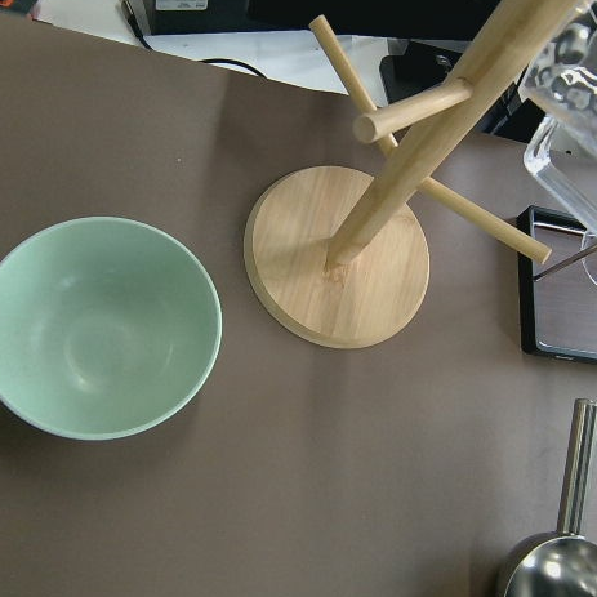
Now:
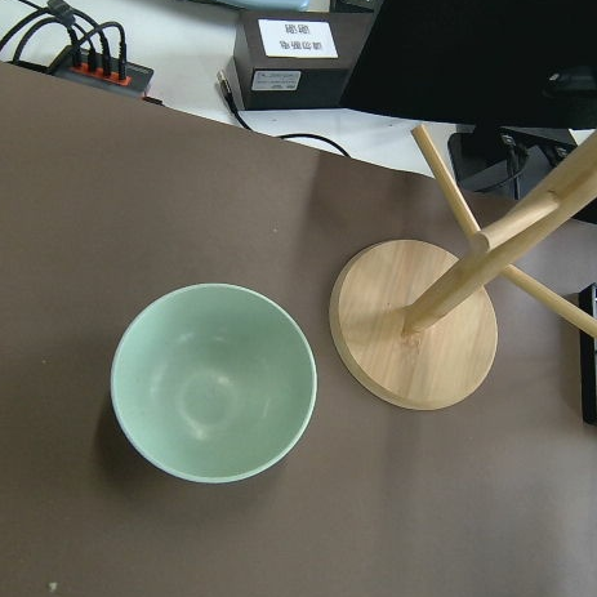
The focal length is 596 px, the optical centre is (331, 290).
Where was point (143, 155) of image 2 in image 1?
[19, 78]
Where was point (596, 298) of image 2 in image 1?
[534, 222]
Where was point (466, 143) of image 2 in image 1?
[399, 68]
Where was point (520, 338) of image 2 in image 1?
[454, 268]
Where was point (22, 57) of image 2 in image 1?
out of view
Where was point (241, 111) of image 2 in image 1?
[147, 35]
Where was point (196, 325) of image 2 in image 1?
[83, 266]
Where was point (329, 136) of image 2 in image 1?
[248, 61]
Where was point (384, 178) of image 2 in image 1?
[302, 99]
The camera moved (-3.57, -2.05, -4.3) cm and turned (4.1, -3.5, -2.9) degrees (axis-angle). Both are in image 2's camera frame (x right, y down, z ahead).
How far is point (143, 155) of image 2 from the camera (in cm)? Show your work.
Match in image 1: (19, 78)
Lens distortion: small
With the camera's turn undone = (19, 78) rotated by (-4.1, 3.5, 2.9) degrees = (80, 116)
Shift in x = 80 - 143 = -63 px
Pixels from centre = 80 - 331 = -251 px
Depth = (focal length * move right - pixels from centre * move ahead) / shift = (596 * (-3.57) - (-251) * (-4.3)) / (-63) = (-2127.72 - 1079.3) / (-63) = -3207.02 / (-63) = 50.9 cm
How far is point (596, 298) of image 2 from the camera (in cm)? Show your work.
Match in image 1: (534, 222)
Lens distortion: small
With the camera's turn undone = (534, 222) rotated by (-4.1, 3.5, 2.9) degrees = (577, 275)
Shift in y = 275 - 298 = -23 px
Pixels from centre = 275 - 290 = -15 px
Depth = (focal length * move down - pixels from centre * move ahead) / shift = (596 * (-2.05) - (-15) * (-4.3)) / (-23) = (-1221.8 - 64.5) / (-23) = -1286.3 / (-23) = 55.9 cm
